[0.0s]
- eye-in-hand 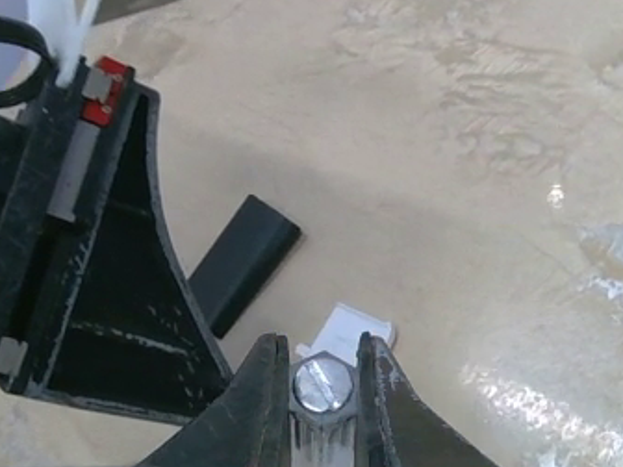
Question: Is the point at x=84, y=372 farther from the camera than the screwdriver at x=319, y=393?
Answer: yes

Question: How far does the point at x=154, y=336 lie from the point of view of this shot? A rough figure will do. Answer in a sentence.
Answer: It's about 23 centimeters away.

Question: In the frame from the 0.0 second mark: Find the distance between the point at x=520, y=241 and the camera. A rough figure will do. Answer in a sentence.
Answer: I'd say 27 centimeters.

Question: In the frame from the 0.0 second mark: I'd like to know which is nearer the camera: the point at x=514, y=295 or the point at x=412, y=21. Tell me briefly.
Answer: Should be the point at x=514, y=295.

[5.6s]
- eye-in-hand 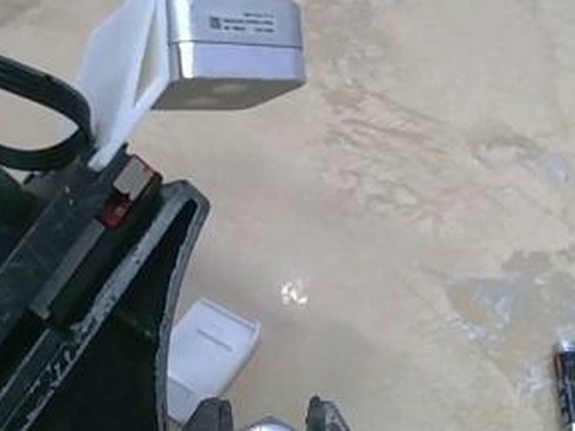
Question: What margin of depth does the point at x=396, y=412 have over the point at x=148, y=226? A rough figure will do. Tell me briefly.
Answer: by 8 centimeters

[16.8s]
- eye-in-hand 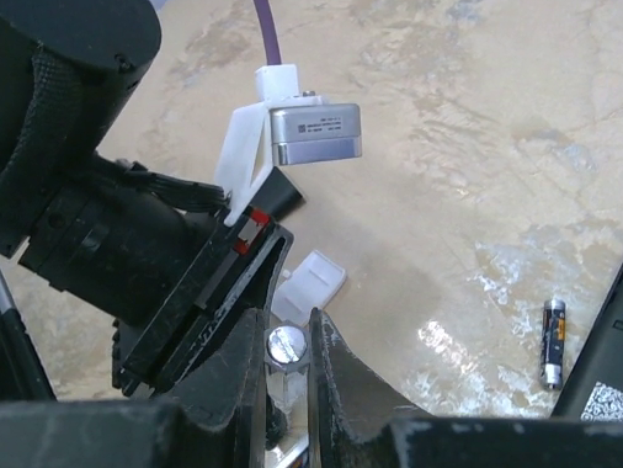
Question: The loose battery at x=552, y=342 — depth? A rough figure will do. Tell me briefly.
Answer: Roughly 23 centimeters.

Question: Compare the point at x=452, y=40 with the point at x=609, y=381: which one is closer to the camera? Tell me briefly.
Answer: Going with the point at x=609, y=381.

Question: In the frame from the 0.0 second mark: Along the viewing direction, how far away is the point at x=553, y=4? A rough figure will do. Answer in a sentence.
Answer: The camera is 32 centimeters from the point at x=553, y=4.

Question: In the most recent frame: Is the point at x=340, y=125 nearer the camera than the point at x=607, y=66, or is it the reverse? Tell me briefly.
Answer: The point at x=340, y=125, it seems.

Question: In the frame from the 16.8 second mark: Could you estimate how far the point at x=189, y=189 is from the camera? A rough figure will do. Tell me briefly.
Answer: 19 centimeters from the camera.

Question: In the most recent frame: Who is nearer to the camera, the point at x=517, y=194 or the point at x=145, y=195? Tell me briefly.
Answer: Should be the point at x=145, y=195.

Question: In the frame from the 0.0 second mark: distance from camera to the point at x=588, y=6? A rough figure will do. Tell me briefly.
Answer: 31 centimeters, roughly.

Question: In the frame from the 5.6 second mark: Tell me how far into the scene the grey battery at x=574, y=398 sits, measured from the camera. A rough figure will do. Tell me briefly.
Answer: Depth: 27 centimeters.

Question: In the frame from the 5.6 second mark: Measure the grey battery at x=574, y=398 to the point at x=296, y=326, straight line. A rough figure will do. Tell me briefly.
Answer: Around 11 centimeters.

